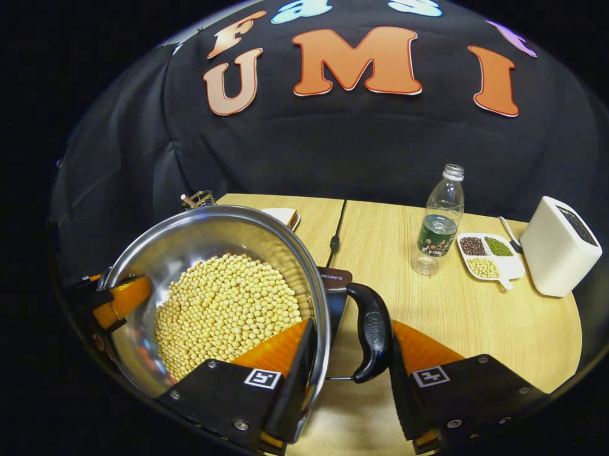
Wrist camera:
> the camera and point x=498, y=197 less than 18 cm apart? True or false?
false
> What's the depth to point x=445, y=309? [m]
0.247 m from the camera.
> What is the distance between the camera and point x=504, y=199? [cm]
Somewhere near 41.9 cm.
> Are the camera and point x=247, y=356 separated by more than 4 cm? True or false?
true
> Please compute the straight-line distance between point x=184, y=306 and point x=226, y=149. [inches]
approx 27.4 in
